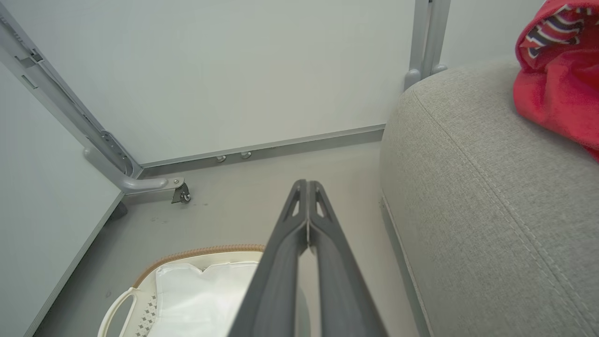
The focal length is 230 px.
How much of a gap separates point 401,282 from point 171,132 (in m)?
0.757

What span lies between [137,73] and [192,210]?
0.416 metres

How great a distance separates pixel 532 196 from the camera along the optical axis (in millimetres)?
179

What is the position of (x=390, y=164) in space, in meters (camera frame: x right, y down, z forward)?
(0.154, -0.005, 0.388)

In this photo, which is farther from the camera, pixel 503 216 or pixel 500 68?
pixel 500 68

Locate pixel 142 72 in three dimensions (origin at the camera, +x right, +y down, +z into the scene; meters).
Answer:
(-0.420, -0.253, 0.601)

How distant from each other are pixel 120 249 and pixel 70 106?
43.6 centimetres

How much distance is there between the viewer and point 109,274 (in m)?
0.607

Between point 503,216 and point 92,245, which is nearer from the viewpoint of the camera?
point 503,216

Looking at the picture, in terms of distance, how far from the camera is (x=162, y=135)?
73.9 cm

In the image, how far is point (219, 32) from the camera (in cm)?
53.7

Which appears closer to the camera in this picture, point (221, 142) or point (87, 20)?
point (87, 20)

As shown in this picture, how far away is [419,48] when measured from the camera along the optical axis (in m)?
0.563

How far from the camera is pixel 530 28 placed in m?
0.192

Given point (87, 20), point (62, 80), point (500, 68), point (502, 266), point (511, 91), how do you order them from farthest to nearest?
point (62, 80) > point (87, 20) > point (500, 68) > point (511, 91) > point (502, 266)

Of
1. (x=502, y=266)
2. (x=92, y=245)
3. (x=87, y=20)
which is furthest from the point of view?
(x=92, y=245)

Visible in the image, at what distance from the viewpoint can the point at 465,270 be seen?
0.208m

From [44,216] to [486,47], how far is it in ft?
3.751

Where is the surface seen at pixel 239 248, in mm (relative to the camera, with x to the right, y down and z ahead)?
(-107, 147, 414)

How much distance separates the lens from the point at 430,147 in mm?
281

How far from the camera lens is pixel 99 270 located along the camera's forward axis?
623mm

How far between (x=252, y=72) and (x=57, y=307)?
0.807 m

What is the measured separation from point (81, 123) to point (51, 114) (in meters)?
0.109
